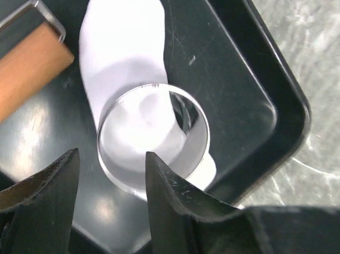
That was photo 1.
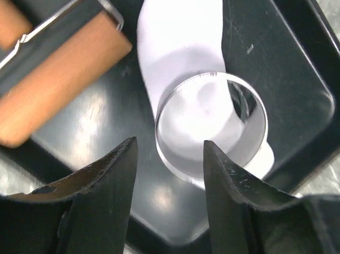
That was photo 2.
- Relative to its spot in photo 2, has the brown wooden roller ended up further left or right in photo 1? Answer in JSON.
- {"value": "left"}
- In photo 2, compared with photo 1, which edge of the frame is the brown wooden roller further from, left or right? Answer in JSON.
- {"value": "left"}
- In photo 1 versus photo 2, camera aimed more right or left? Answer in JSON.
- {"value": "right"}
